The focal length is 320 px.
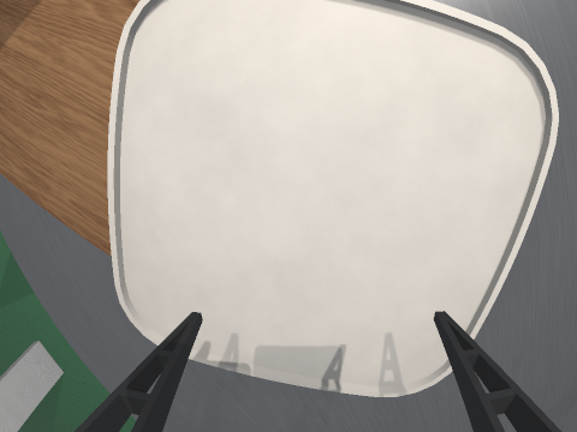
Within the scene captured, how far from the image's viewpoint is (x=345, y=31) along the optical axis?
0.172 m

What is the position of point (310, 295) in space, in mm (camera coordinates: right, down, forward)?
(16, 60, 239)

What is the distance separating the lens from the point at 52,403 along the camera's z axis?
1635 millimetres

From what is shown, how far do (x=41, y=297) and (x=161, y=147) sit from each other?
0.265 m

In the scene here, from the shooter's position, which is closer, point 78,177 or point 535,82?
point 535,82

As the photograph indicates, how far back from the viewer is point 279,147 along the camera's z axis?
20.3 cm

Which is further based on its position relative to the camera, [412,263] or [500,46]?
[412,263]

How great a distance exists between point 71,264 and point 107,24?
22.2 cm

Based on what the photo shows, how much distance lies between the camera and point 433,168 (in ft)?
0.635

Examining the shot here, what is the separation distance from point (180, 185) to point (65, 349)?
1.691 m

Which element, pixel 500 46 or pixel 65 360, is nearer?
pixel 500 46

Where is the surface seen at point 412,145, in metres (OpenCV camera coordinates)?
(0.078, -0.045, 0.191)

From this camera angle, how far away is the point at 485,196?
0.194 m

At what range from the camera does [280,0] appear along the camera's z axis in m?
0.170

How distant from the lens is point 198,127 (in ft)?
0.675

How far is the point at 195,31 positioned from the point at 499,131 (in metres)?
0.211

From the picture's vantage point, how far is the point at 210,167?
8.43 inches
